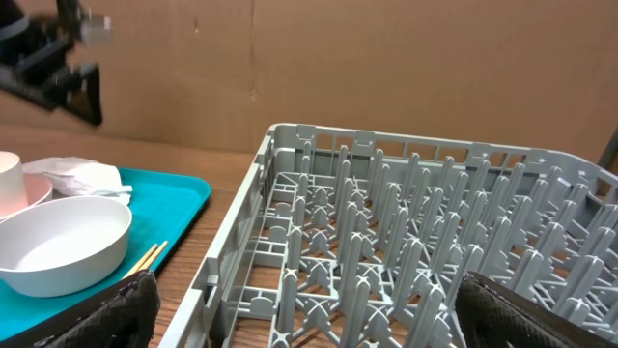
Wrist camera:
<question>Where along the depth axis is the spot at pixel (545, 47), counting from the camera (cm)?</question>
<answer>~51.0 cm</answer>
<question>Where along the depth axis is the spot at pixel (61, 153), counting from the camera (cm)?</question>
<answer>~56.9 cm</answer>
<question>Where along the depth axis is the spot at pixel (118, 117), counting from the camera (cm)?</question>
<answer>~63.3 cm</answer>
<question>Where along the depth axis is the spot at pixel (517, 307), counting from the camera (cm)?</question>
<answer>~7.0 cm</answer>
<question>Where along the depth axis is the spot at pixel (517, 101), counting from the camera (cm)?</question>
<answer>~54.9 cm</answer>
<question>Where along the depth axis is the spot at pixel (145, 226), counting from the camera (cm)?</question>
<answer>~39.6 cm</answer>
